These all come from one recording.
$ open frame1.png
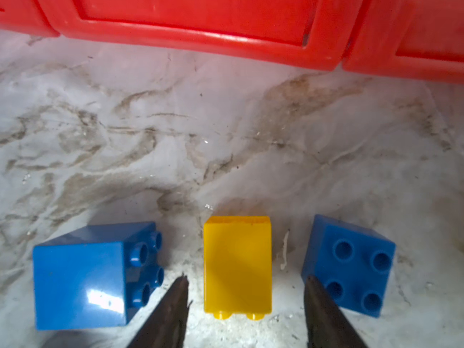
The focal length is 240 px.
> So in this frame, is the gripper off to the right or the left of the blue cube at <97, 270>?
right
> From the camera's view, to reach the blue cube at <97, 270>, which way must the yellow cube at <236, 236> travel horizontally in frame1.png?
left
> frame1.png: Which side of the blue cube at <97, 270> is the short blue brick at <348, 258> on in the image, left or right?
right
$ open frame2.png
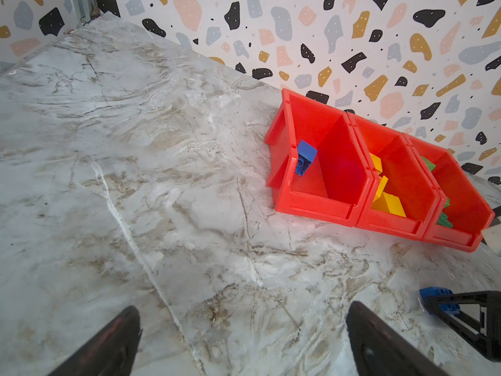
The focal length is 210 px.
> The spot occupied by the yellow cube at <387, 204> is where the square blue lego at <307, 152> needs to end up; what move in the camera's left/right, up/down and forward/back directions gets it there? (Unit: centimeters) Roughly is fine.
13 to the right, 8 down and 0 back
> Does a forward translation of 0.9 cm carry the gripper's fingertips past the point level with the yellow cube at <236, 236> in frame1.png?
No
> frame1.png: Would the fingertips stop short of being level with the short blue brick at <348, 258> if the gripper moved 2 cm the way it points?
No
